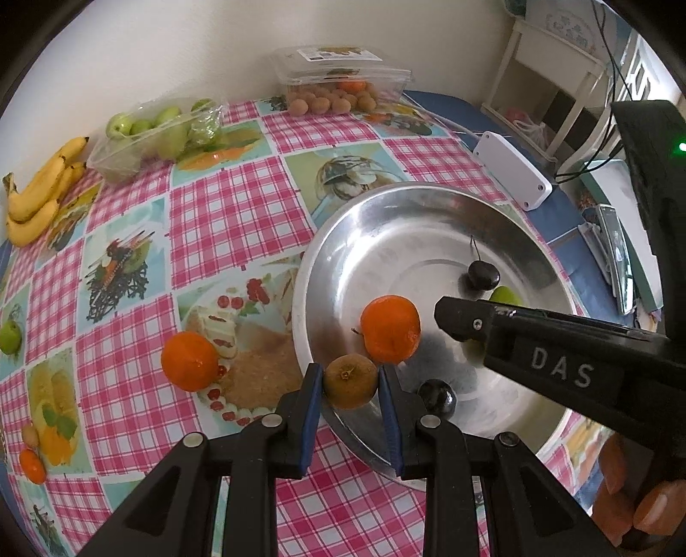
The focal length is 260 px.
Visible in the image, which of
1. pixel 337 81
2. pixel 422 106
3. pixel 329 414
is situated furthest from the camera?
pixel 422 106

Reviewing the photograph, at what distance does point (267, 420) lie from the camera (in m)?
0.078

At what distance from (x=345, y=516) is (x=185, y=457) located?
12.1 cm

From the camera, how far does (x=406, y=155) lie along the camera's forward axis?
269 millimetres

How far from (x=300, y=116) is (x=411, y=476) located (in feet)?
1.271

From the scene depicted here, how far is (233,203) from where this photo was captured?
211mm

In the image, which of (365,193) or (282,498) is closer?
(282,498)

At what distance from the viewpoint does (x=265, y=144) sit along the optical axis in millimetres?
248

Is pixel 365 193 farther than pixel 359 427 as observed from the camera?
Yes

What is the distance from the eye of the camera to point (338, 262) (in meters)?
0.181

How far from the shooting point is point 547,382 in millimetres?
50

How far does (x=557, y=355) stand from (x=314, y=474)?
146 mm

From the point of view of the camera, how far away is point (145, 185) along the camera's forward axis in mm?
212

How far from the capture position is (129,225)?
0.625 ft

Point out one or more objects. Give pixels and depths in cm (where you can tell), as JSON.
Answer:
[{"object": "mandarin", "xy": [389, 328], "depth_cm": 14.5}, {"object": "cloth", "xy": [125, 400]}, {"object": "steel bowl", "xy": [385, 223], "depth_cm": 20.4}, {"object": "brown kiwi", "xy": [350, 381], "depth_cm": 11.2}]

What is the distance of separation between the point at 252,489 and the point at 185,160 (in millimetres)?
323

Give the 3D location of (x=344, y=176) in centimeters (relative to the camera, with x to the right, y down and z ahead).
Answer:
(-0.3, -12.3, 23.9)

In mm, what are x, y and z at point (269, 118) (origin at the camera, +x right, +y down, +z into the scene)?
(-107, -251, 287)
